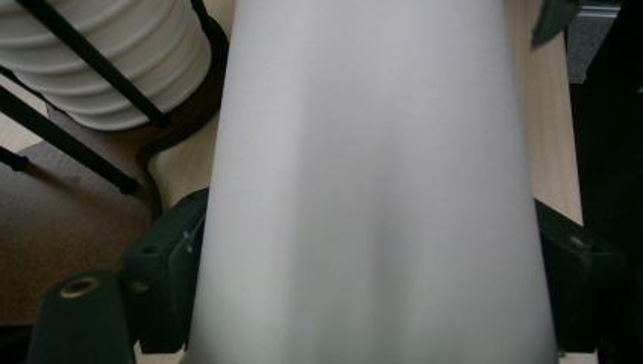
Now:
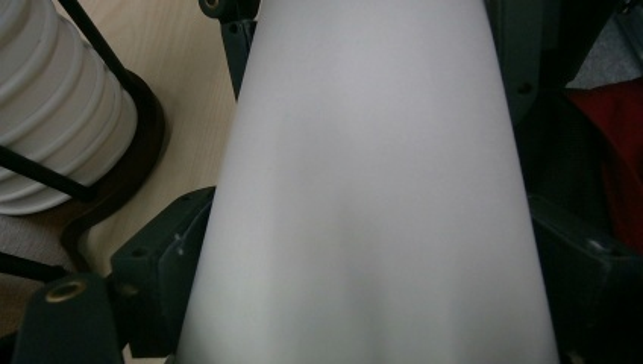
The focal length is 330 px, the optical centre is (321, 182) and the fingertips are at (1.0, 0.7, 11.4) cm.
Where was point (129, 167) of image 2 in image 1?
[201, 101]
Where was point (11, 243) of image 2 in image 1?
[95, 154]
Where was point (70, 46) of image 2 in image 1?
out of view
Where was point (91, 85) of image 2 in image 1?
[180, 18]
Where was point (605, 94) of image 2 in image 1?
out of view
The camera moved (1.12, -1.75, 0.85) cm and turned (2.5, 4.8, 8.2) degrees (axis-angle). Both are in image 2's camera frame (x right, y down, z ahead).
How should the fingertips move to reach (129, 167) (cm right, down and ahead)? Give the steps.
Same point in image 1: (201, 101)
Lens distortion: small
With the camera's turn undone = (201, 101) rotated by (-2.5, -4.8, -8.2) degrees = (160, 134)
Parallax in y = 134 - 167 = -33 px
Pixels from centre = 134 - 182 = -48 px
Depth = (focal length * move down - pixels from centre * move ahead) / parallax = (330 * (-1.75) - (-48) * 0.85) / (-33) = (-577.5 - (-40.8)) / (-33) = -536.7 / (-33) = 16.3 cm
Right of the camera = (x - centre x) * depth / focal length = (129 - 321) * 16.3 / 330 = -9.5 cm
Down from the camera = (y - centre y) * depth / focal length = (167 - 182) * 16.3 / 330 = -0.7 cm
From the fingertips = (right, down, depth) - fingertips = (-9.5, -0.7, 16.3) - (1.0, 0.7, 11.4) = (-10.5, -1.4, 4.9) cm
Between the fingers? no
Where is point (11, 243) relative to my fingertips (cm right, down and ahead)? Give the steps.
Same point in image 1: (95, 154)
Lens distortion: small
With the camera's turn undone = (95, 154) rotated by (-2.5, -4.8, -8.2) degrees = (51, 204)
Parallax in x = 51 - 11 = 40 px
Pixels from centre = 51 - 321 = -270 px
Depth = (focal length * move right - pixels from centre * move ahead) / parallax = (330 * 1.12 - (-270) * 0.85) / 40 = (369.6 - (-229.5)) / 40 = 599.1 / 40 = 15.0 cm
Right of the camera = (x - centre x) * depth / focal length = (11 - 321) * 15.0 / 330 = -14.1 cm
Down from the camera = (y - centre y) * depth / focal length = (243 - 182) * 15.0 / 330 = 2.8 cm
From the fingertips = (right, down, depth) - fingertips = (-14.1, 2.8, 15.0) - (1.0, 0.7, 11.4) = (-15.1, 2.1, 3.6) cm
Between the fingers? no
